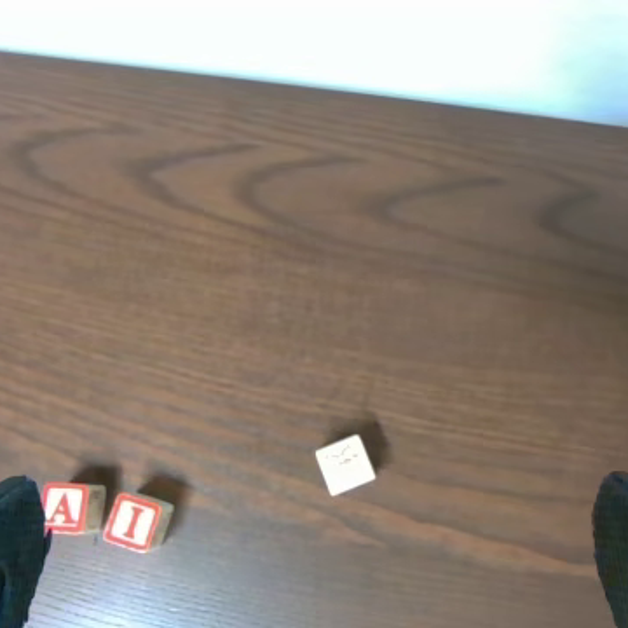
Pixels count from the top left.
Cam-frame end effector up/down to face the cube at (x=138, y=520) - Down.
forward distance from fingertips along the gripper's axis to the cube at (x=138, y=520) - 20.0 centimeters.
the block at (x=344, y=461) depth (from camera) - 36.4 centimeters.
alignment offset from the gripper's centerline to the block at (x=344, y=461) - Right: 2.0 centimeters, down: 16.8 centimeters.
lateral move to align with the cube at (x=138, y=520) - Left: 11.1 centimeters.
